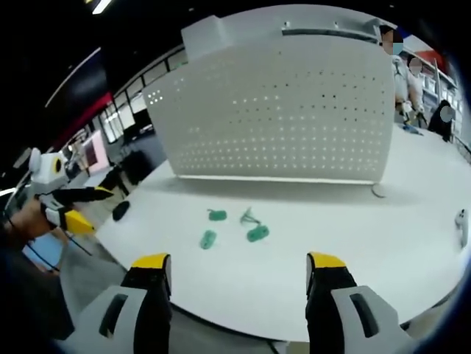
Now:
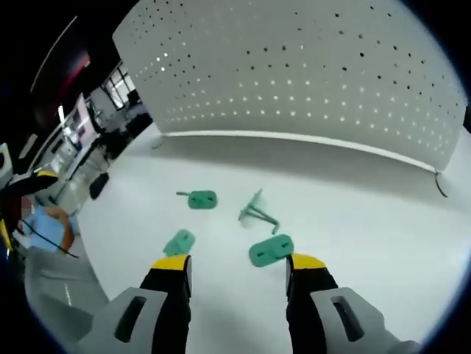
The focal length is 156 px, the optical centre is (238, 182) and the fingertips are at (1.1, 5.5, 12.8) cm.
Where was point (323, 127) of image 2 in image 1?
[289, 171]
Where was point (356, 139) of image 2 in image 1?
[312, 176]
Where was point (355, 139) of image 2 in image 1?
[312, 176]
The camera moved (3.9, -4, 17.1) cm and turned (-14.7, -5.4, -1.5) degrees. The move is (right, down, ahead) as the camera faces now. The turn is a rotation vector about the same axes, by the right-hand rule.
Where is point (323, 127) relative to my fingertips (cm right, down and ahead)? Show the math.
Same point in image 1: (289, 171)
Lens distortion: too large to triangulate
Depth ≈ 20.5 cm
Right of the camera ≈ 13.1 cm
Down from the camera ≈ -8.5 cm
Offset = (right, down, depth) - fingertips = (13.1, -8.5, 20.5) - (1.1, 5.5, 12.8) = (12.0, -14.0, 7.7) cm
Is that point where the fingertips would close? no
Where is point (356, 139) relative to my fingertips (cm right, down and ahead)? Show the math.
Same point in image 1: (312, 176)
Lens distortion: too large to triangulate
Depth ≈ 18.7 cm
Right of the camera ≈ 18.6 cm
Down from the camera ≈ -6.7 cm
Offset = (right, down, depth) - fingertips = (18.6, -6.7, 18.7) - (1.1, 5.5, 12.8) = (17.5, -12.2, 5.9) cm
Is that point where the fingertips would close? no
